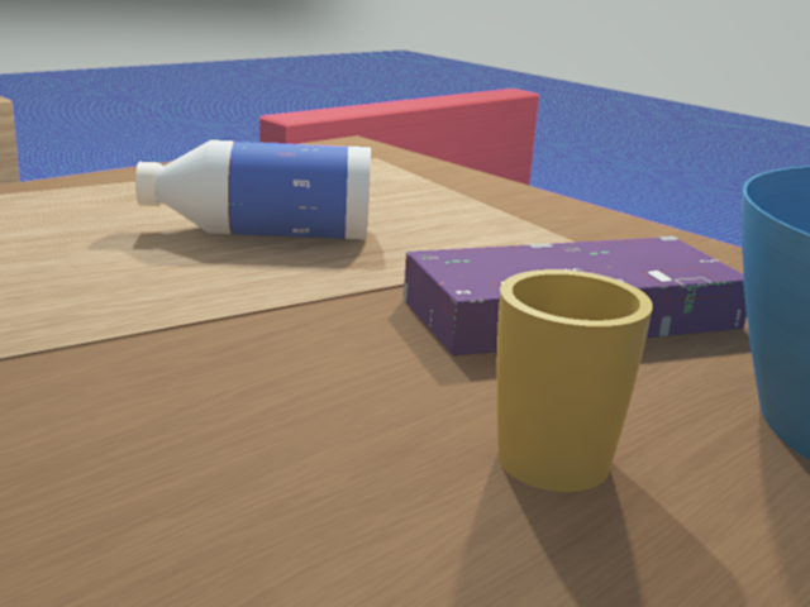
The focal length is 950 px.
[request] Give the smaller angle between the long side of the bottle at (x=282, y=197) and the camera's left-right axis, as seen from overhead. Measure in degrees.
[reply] 3
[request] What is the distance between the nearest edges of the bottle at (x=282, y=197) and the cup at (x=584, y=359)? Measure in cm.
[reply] 25
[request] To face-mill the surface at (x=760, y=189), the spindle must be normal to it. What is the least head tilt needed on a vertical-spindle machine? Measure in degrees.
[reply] 83
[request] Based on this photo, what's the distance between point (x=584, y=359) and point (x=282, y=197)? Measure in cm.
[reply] 32
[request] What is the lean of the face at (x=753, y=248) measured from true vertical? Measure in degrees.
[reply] 11
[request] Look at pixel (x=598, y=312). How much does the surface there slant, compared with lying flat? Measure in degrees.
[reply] 87
